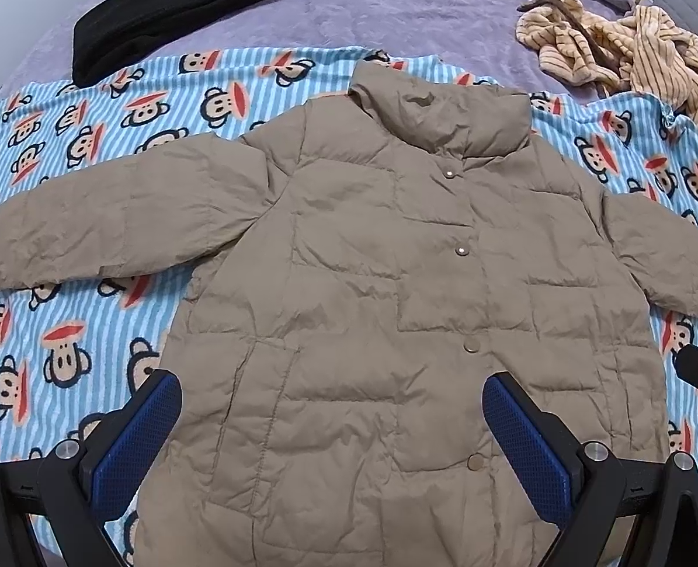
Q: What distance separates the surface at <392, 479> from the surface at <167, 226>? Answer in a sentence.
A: The distance is about 30.9 cm.
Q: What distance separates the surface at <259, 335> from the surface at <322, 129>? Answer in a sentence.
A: The distance is about 23.5 cm.
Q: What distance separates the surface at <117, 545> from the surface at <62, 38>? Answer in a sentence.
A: The distance is about 99.0 cm.
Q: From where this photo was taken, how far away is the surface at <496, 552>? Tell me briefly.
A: 22.1 cm or so.
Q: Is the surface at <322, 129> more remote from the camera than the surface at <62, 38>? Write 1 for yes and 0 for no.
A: 0
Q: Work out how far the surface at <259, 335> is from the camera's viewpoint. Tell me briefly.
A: Somewhere near 29.8 cm.
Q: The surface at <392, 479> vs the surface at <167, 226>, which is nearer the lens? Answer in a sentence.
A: The closer one is the surface at <392, 479>.
